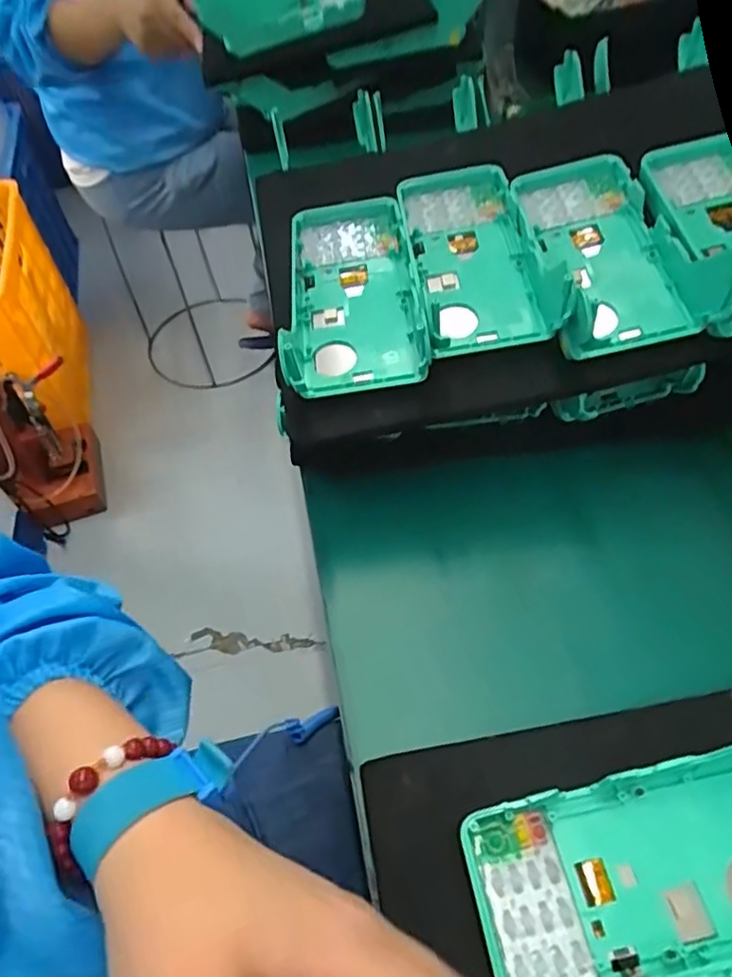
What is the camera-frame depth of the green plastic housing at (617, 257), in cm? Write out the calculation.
Opposite edges: (569, 163), (635, 348)
Actual size across the line of sight ≈ 11.7 cm
Apparent size = √((635 - 569)² + (348 - 163)²) = 196 px
Focal length ≈ 630 px
Depth = focal length × actual size / apparent size = 630 × 11.7 / 196 = 37.6 cm
